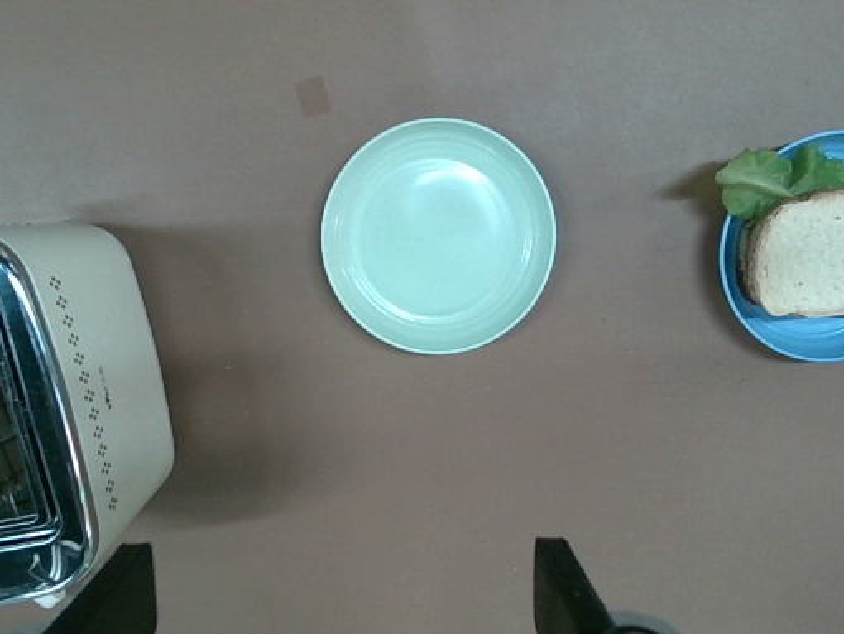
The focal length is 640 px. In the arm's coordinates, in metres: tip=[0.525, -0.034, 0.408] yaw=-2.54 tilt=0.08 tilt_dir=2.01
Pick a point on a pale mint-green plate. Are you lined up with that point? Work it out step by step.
Pale mint-green plate: at (437, 222)
Where the gripper would land: (383, 307)
Error right in the image: about 0.049 m
Error up in the image: about 0.073 m
Image right, in the arm's axes = (cos(yaw), sin(yaw)) = (cos(-2.54), sin(-2.54)) = (-0.824, -0.566)
Image up, in the arm's axes = (-sin(yaw), cos(yaw)) = (0.566, -0.824)
Move = error right * image right + error up * image up = 0.049 * (-0.824, -0.566) + 0.073 * (0.566, -0.824) = (0.001, -0.088) m
New position = tip + move = (0.525, -0.034) + (0.001, -0.088) = (0.526, -0.122) m
Distance to move = sqrt(0.001^2 + (-0.088)^2) = 0.088 m
Lined up (within 0.02 m)? 0.088 >= 0.02, so no
